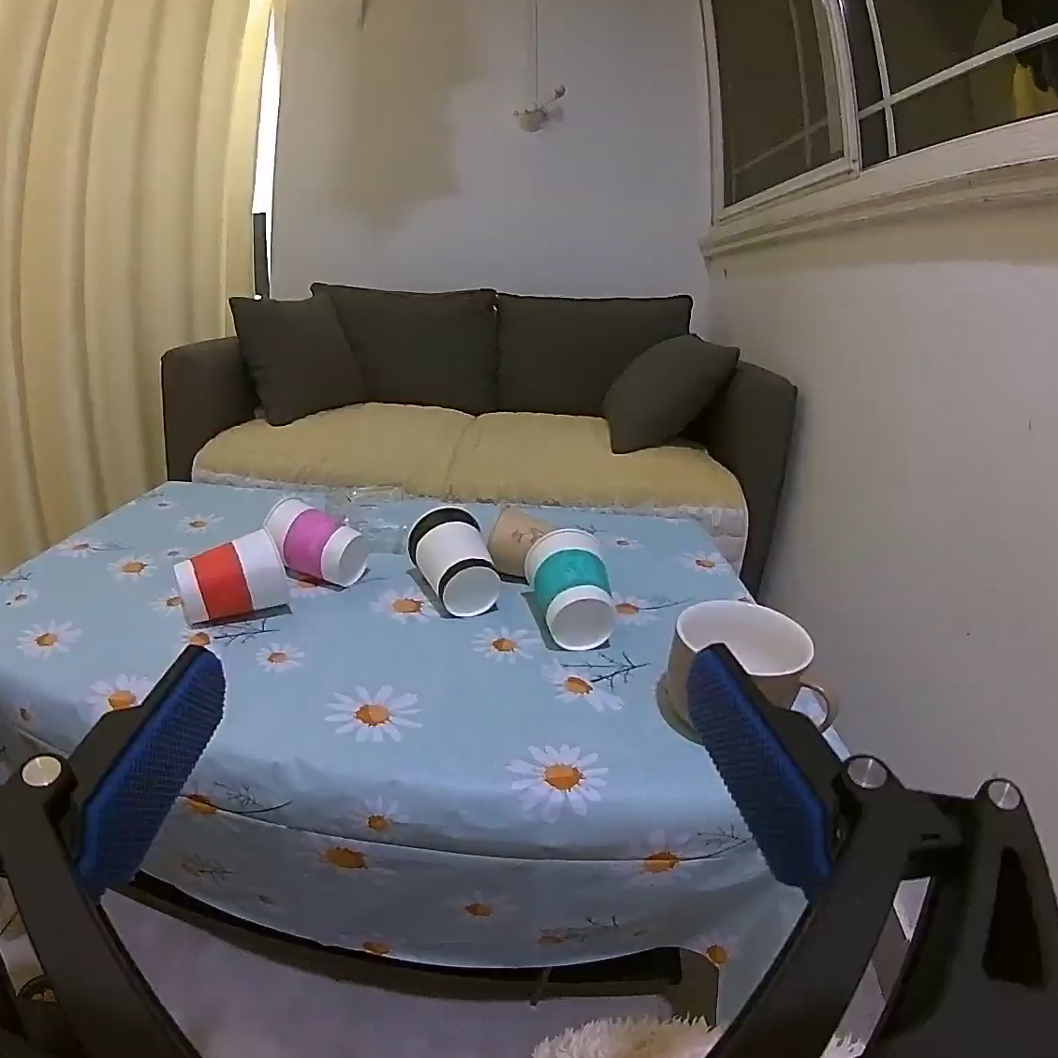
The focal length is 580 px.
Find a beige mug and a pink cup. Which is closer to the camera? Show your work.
Beige mug: at (772, 648), depth ≈ 34.3 cm
Pink cup: at (315, 546), depth ≈ 53.4 cm
Compare the depths: 34.3 < 53.4
Answer: beige mug
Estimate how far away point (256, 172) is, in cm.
172.5
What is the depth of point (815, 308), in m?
0.888
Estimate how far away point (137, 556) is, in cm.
58.3
